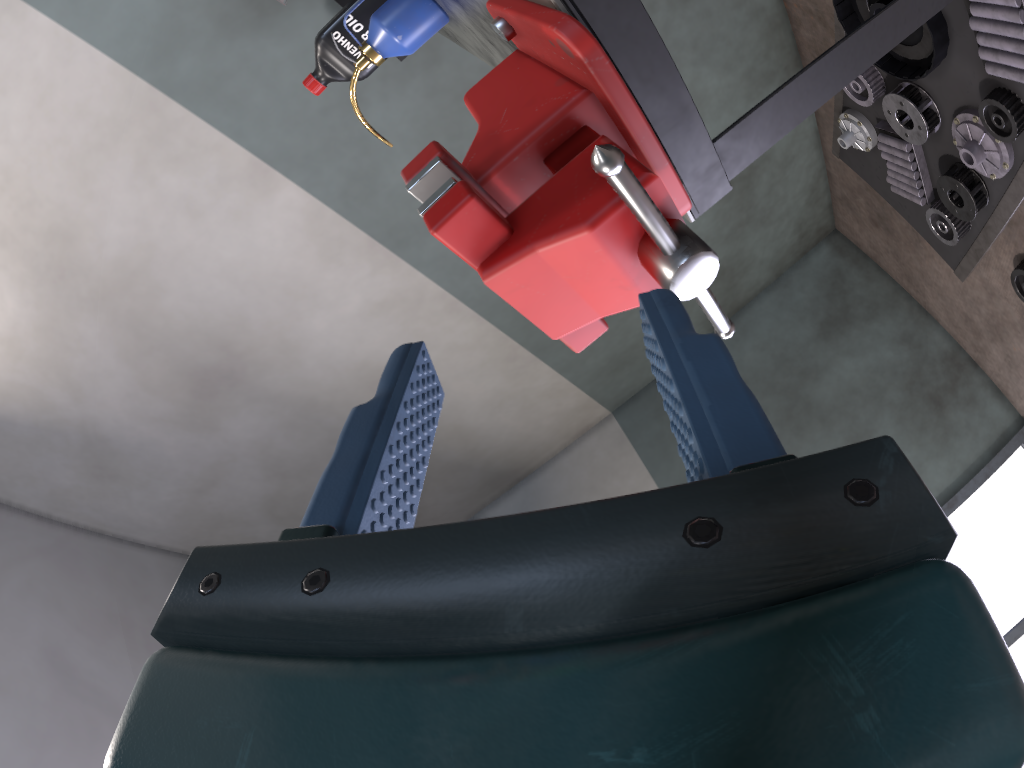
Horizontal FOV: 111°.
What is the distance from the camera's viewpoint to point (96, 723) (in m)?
1.053

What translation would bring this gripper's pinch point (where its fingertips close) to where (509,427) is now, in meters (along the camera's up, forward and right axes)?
(-0.174, 1.833, -0.016)

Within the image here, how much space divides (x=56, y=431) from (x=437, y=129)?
4.496 feet

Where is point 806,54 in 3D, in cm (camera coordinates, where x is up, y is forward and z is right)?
(94.4, 115.1, 84.4)

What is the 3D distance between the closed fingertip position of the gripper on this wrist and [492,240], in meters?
0.112

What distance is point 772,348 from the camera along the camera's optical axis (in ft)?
6.144

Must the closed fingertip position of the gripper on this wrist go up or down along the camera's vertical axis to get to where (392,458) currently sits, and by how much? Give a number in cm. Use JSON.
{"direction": "down", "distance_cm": 2.7}

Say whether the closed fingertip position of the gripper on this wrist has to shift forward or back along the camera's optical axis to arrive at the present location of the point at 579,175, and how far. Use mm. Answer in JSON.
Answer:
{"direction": "forward", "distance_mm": 86}

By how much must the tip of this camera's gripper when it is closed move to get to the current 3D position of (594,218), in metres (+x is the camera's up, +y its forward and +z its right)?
(0.062, 0.072, 0.029)

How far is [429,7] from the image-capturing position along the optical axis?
1.728ft

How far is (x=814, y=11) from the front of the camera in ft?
3.153

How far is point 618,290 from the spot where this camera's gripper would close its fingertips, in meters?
0.130

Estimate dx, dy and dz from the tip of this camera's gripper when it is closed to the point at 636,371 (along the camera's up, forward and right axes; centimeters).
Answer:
(3.8, 188.6, 48.1)

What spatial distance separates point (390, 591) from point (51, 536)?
2120 millimetres

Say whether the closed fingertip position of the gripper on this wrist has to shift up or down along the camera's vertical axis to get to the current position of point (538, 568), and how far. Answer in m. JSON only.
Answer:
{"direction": "down", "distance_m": 0.033}

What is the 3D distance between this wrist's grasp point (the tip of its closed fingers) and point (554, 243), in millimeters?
100

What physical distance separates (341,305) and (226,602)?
51.87 inches

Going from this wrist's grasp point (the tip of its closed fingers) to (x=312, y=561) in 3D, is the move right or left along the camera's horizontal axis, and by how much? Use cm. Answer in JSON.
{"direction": "left", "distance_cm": 3.5}

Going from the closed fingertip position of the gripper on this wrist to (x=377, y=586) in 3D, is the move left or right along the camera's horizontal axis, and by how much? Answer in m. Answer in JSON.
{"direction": "left", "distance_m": 0.024}

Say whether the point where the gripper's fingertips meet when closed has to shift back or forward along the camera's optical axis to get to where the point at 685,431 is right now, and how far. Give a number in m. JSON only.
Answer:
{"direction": "back", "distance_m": 0.055}
